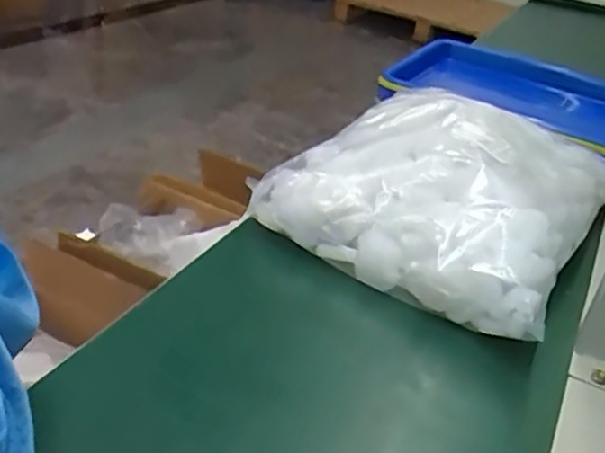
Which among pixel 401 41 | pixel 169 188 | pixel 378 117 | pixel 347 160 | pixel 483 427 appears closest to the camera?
pixel 483 427

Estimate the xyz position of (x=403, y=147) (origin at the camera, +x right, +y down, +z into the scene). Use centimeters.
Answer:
(9.0, -7.0, 59.8)

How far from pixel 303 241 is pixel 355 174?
0.072 meters

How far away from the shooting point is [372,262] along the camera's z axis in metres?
0.546

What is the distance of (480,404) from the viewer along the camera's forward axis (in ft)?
1.523

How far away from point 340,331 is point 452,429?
112 millimetres

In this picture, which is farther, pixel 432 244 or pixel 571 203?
pixel 571 203

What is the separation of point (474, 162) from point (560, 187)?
0.306ft

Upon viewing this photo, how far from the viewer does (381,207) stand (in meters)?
0.552

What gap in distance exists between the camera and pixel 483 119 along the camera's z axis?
2.063ft

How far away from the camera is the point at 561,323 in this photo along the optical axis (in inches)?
19.53

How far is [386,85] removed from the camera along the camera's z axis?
78.5cm

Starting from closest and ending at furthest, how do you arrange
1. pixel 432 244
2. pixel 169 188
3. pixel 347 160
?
pixel 432 244, pixel 347 160, pixel 169 188

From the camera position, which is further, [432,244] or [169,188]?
[169,188]

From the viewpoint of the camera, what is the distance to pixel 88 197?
5.668ft

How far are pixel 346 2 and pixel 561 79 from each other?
209.9 cm

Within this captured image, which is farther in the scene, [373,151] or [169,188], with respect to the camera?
[169,188]

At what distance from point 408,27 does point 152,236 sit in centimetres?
164.3

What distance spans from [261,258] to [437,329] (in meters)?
0.159

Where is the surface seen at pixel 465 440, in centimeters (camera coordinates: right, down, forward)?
(11.2, 14.7, 46.1)

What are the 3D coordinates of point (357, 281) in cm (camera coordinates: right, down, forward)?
(4.5, 4.5, 54.9)

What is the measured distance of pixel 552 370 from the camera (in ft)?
1.546

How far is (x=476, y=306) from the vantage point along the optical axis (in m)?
0.504
